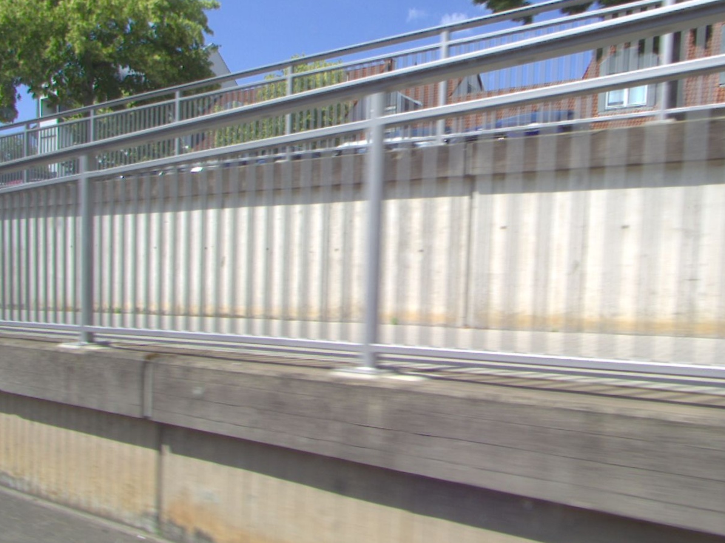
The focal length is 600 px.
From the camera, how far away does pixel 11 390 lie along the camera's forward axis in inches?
175

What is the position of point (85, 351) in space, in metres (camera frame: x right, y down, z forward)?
(-1.73, 0.49, 3.93)

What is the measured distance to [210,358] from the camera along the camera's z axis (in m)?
3.52

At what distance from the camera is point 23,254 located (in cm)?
488

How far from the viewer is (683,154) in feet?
16.4

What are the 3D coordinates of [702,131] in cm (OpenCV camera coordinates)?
(111, -44, 188)

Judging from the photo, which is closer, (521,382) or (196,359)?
(521,382)

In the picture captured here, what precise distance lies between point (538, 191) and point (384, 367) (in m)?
3.77

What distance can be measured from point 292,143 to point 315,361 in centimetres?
114

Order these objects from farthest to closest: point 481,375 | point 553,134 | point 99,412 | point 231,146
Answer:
point 99,412 → point 231,146 → point 481,375 → point 553,134

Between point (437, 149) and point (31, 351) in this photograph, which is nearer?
point (437, 149)

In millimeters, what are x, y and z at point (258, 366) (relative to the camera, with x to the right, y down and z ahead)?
(-520, 474, 3093)

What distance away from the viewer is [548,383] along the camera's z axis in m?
2.51

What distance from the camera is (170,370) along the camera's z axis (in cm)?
335

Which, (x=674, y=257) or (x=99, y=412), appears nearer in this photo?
(x=99, y=412)

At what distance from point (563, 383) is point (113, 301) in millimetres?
2969

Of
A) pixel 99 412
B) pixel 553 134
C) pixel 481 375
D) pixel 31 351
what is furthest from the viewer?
pixel 31 351

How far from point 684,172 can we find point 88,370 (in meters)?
4.92

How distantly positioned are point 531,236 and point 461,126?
370 centimetres

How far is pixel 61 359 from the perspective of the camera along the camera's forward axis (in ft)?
13.4

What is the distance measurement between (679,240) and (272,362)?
12.6 feet

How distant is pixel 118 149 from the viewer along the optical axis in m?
4.06

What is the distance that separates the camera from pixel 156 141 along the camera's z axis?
3.81m
